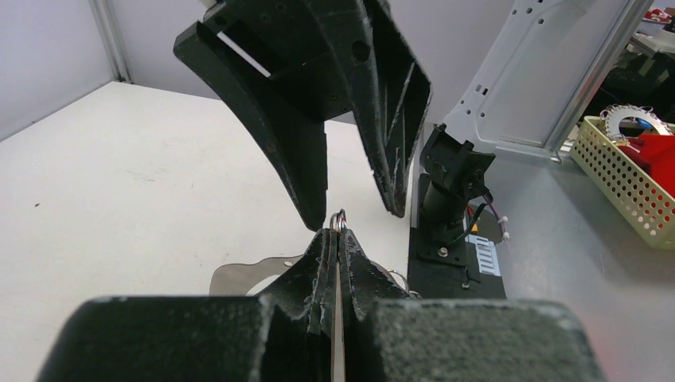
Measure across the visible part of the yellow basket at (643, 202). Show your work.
Real size ~ 7.5 cm
Edge pixels: (610, 201), (642, 171)
Size in pixels = sqrt((642 - 610)**2 + (201 - 171)**2) = 44 px
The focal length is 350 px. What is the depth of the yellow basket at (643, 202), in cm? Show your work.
Depth = focal length * real size / size in pixels = 350 * 7.5 / 44 = 59.7 cm
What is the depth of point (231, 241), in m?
0.467
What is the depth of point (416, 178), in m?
0.618
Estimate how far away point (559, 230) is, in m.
0.559
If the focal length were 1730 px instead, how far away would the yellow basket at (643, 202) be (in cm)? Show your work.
Depth = focal length * real size / size in pixels = 1730 * 7.5 / 44 = 294.9 cm
